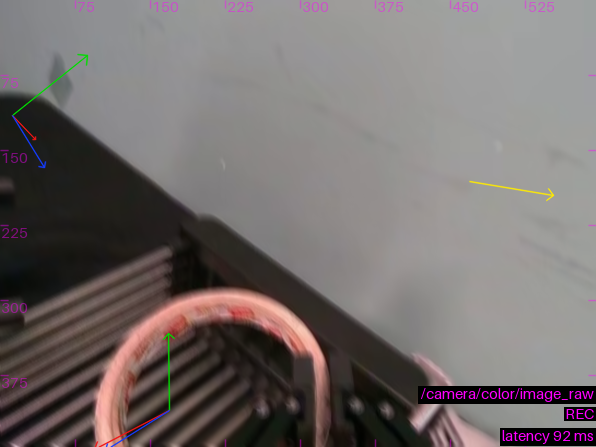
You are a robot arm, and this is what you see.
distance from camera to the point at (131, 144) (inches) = 22.0
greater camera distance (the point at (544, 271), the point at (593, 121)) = point at (544, 271)
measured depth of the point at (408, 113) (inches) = 12.3
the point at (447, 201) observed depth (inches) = 12.3
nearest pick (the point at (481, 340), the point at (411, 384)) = point at (411, 384)
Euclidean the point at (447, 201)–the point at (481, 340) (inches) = 4.4
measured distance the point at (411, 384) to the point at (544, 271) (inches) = 4.7
